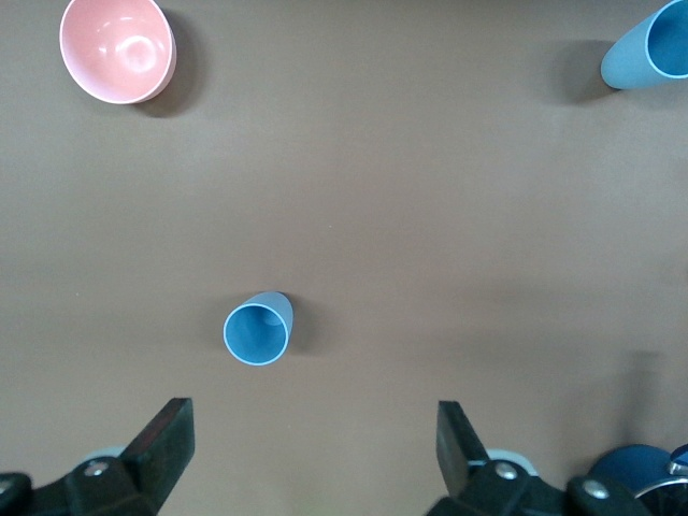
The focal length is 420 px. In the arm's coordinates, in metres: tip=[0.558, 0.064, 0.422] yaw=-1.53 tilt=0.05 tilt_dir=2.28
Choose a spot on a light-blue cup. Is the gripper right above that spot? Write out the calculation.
Light-blue cup: at (259, 325)
Spot straight below the gripper: (348, 257)
Gap right in the image ≈ -0.125 m
Gap up in the image ≈ -0.093 m
Image right, in the arm's axes = (cos(yaw), sin(yaw)) = (cos(-1.53), sin(-1.53)) = (0.041, -0.999)
Image up, in the arm's axes = (-sin(yaw), cos(yaw)) = (0.999, 0.041)
Move = gap right × image right + gap up × image up = -0.125 × (0.041, -0.999) + (-0.093) × (0.999, 0.041) = (-0.098, 0.121) m
Goal = tip + move = (0.558, 0.064) + (-0.098, 0.121) = (0.460, 0.185) m
Length of the move = √((-0.098)² + 0.121²) = 0.156 m
Lined up (within 0.02 m)? 0.156 ≥ 0.02, so no
